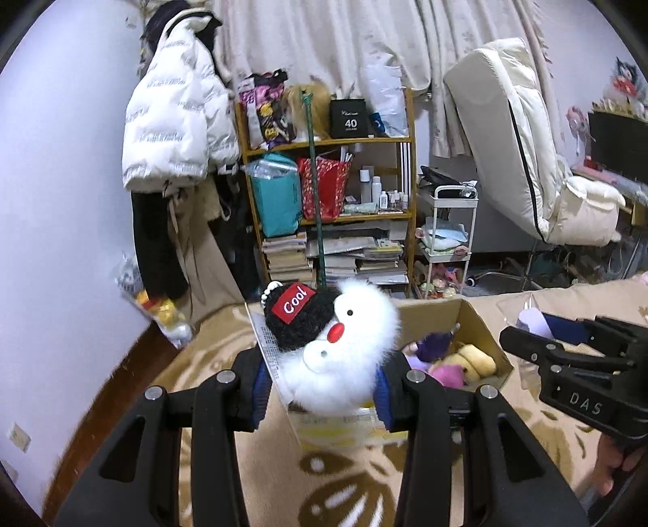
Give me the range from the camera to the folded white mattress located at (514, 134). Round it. Around 0.53 m.
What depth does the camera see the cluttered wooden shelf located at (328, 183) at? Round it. Around 0.96 m.
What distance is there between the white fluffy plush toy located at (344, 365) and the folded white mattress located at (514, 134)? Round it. Around 0.87 m.
